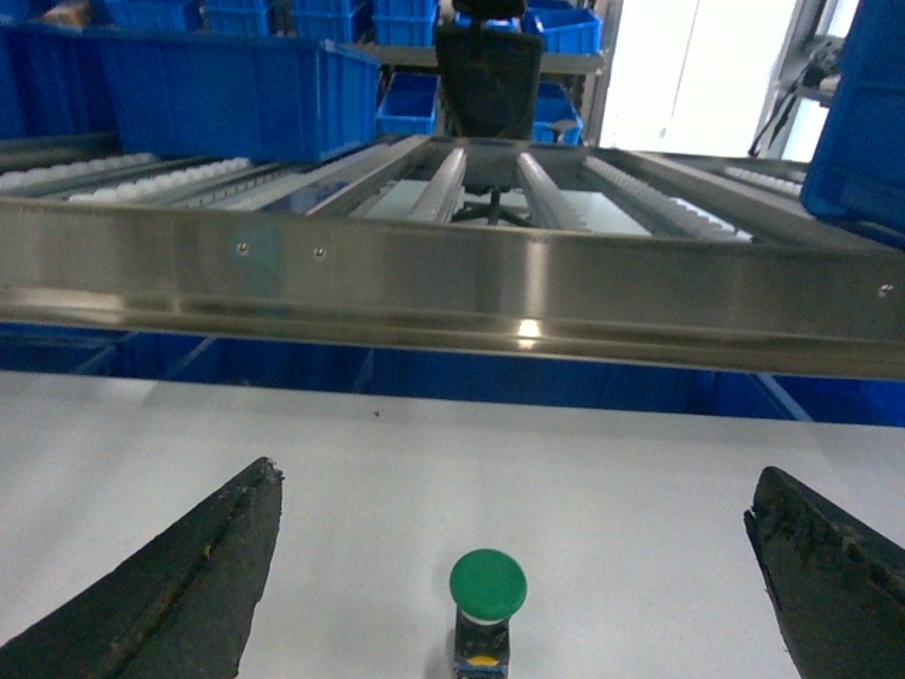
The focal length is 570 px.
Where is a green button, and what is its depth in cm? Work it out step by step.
Position in the image: (488, 586)
Edge pixels: (450, 584), (526, 584)
Apparent size = 526 - 450 = 76 px
Physical size ≈ 3.8 cm
Depth = focal length · physical size / apparent size = 570 · 3.8 / 76 = 28.5 cm
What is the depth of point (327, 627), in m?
0.33
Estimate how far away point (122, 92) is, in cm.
84.1
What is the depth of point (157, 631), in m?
0.07
